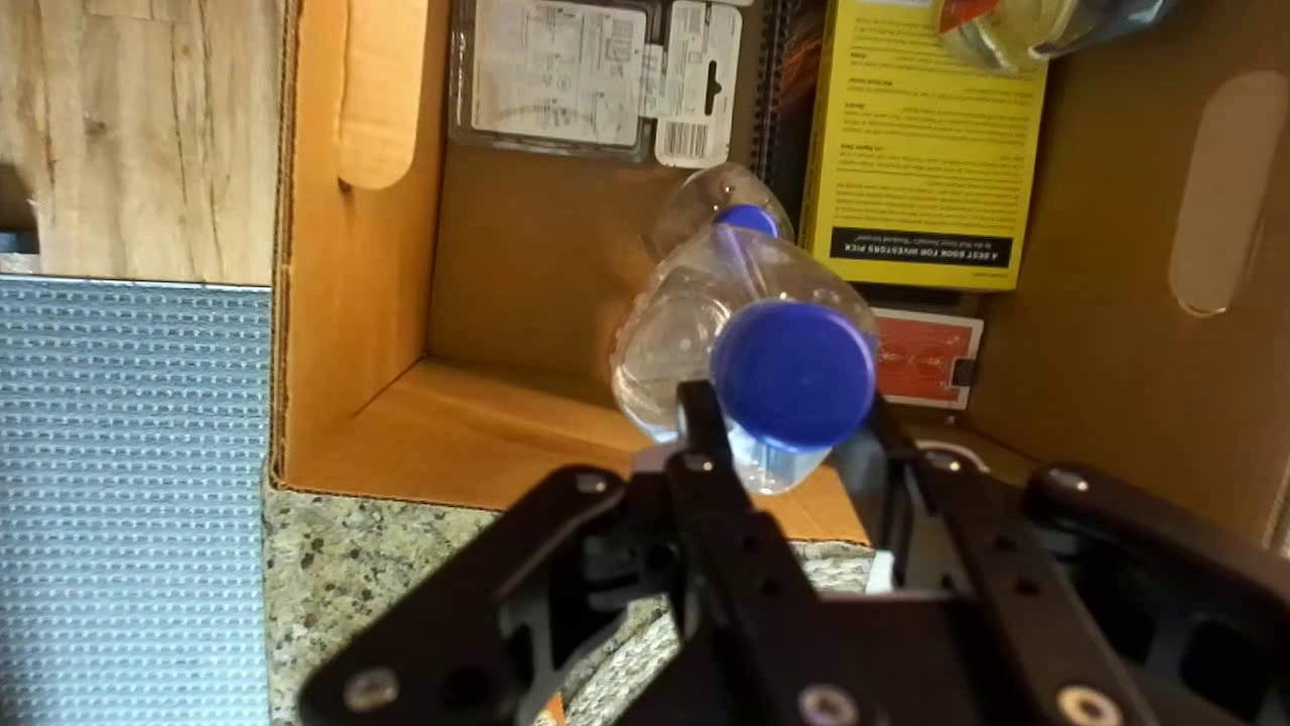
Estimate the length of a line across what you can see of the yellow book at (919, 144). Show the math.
Real size ≈ 14.4 cm
Edge pixels: (813, 132), (1035, 158)
Size in pixels = √((1035 − 813)² + (158 − 132)²) = 224 px
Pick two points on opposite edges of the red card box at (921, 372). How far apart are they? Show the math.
Real size ≈ 6.7 cm
Edge pixels: (918, 406), (929, 313)
Size in pixels = √((929 − 918)² + (406 − 313)²) = 94 px
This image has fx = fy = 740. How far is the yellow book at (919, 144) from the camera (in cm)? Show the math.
Distance = focal length × real size ÷ size in pixels = 740 × 14.4 ÷ 224 = 47.6 cm
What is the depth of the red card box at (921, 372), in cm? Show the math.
Distance = focal length × real size ÷ size in pixels = 740 × 6.7 ÷ 94 = 52.7 cm
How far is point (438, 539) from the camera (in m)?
0.424
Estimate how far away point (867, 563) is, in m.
0.439
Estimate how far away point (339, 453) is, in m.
0.290
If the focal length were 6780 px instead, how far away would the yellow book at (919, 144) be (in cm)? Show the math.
Distance = focal length × real size ÷ size in pixels = 6780 × 14.4 ÷ 224 = 435.9 cm
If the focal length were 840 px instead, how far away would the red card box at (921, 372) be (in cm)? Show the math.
Distance = focal length × real size ÷ size in pixels = 840 × 6.7 ÷ 94 = 59.9 cm
